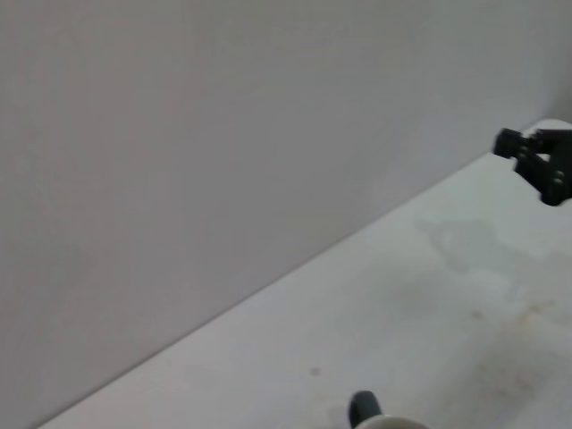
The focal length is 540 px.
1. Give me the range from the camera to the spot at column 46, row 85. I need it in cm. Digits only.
34.1
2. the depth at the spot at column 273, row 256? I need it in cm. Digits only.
58.7
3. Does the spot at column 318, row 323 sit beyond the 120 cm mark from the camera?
no
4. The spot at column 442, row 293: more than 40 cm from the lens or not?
yes
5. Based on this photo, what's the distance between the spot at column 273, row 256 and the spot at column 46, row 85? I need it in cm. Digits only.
30.9
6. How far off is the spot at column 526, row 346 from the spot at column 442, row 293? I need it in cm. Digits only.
9.4
